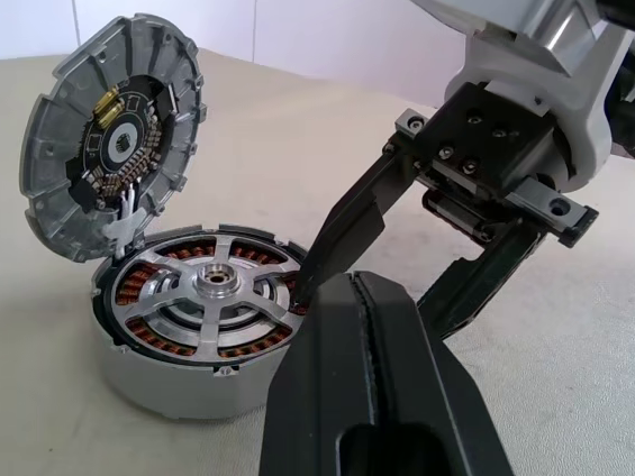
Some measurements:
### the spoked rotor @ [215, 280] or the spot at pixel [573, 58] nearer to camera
The spot at pixel [573, 58] is closest.

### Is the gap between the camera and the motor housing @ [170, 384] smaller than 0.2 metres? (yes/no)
Yes

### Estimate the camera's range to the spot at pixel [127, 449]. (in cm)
13.8 centimetres or so.

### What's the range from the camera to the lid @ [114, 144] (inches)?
5.7 inches.

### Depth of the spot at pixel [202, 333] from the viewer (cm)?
Maybe 15.3 centimetres.

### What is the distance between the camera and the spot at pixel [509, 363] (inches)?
Its depth is about 7.8 inches.

